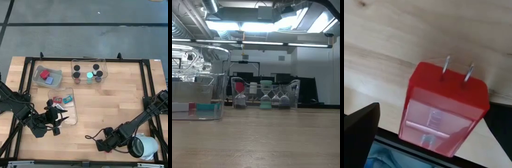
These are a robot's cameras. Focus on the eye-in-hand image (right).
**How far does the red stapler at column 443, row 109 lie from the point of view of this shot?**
I'd estimate 3.3 inches.

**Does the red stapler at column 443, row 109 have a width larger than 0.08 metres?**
no

